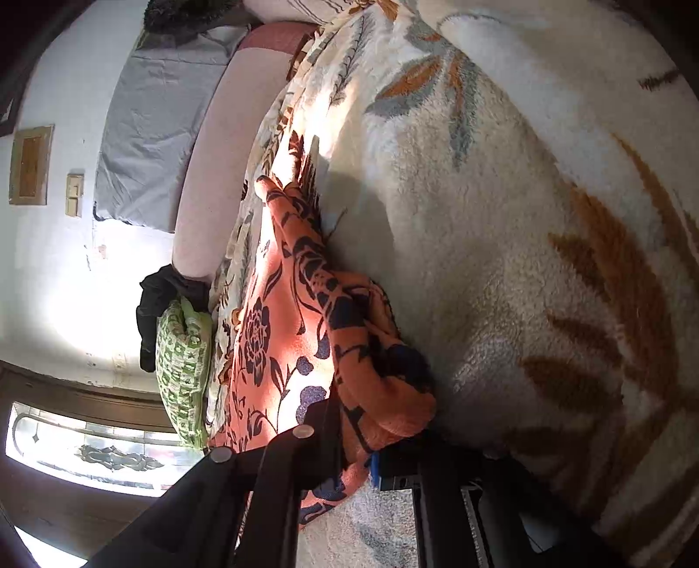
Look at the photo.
**How far does the blanket near <525, 262> lie from the point of view of this shot (cm)? Roughly is fine.**
Looks like 6cm.

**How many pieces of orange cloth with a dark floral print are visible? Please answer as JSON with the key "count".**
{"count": 1}

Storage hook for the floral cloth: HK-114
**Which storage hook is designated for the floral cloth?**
Hook HK-114

**in the picture how much farther away the spot at <135, 421> is than the spot at <146, 323>
(in cm) Roughly is fine.**
My estimate is 26cm.

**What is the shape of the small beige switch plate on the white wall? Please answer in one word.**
Rectangular

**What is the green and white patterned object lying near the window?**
A pillow

